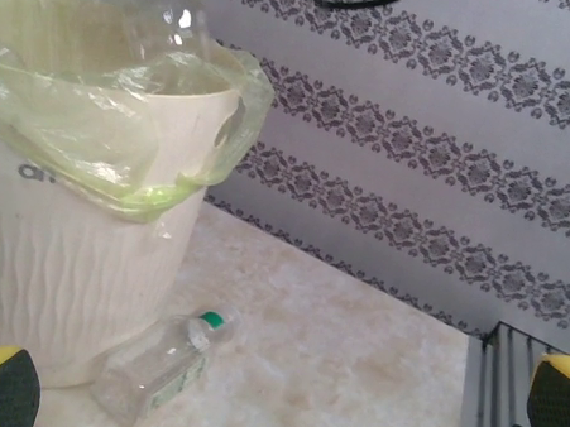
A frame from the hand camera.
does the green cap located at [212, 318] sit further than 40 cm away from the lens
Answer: yes
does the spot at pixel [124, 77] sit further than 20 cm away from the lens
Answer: yes
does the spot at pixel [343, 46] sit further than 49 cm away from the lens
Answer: yes
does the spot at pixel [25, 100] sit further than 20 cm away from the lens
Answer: yes
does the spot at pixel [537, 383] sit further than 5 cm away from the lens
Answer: yes
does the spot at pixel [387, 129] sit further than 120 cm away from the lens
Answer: no
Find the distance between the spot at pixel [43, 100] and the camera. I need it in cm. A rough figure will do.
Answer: 29
